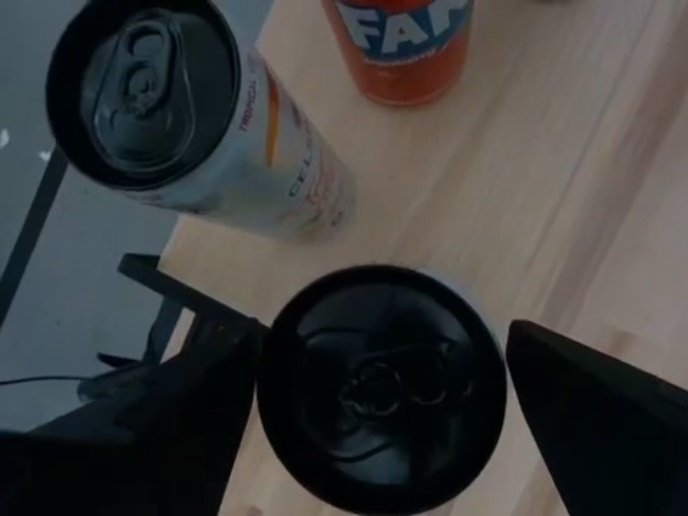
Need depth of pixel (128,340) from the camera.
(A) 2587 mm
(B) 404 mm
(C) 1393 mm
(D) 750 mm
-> (C)
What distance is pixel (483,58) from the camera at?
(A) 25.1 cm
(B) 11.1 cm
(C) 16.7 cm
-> (A)
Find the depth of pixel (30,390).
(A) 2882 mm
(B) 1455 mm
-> (B)
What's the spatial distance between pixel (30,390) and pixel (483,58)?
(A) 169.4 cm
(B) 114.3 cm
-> (A)
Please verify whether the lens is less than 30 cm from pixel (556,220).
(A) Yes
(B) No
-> (B)
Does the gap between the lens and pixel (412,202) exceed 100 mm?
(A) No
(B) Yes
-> (B)
